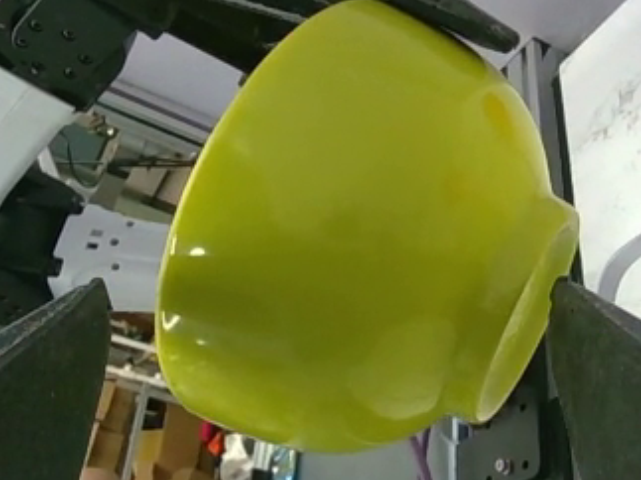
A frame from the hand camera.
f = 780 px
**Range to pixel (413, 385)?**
15.5 cm

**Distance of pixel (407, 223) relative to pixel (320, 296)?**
2.1 cm

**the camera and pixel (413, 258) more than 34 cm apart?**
no

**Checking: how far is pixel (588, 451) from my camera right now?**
12.7 cm

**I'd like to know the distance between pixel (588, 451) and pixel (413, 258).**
4.4 cm

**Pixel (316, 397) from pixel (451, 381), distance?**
2.7 cm

